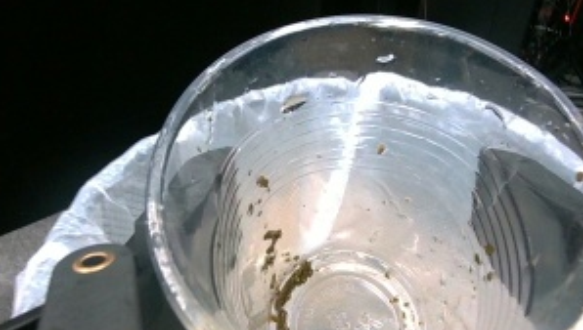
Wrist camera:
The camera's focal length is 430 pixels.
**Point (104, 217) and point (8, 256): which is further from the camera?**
point (8, 256)

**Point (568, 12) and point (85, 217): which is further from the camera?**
point (568, 12)

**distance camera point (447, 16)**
approximately 143 cm

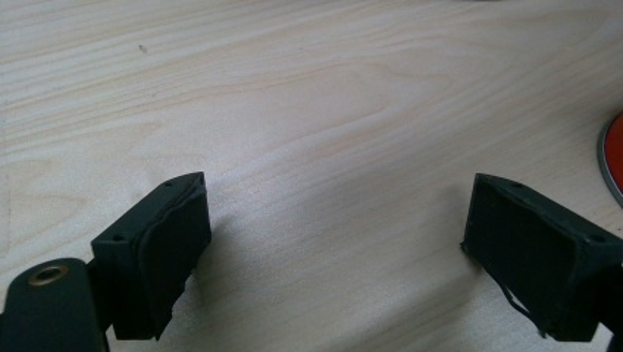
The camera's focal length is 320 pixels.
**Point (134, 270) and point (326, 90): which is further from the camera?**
point (326, 90)

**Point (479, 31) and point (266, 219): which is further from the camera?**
point (479, 31)

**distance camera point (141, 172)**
approximately 12 cm

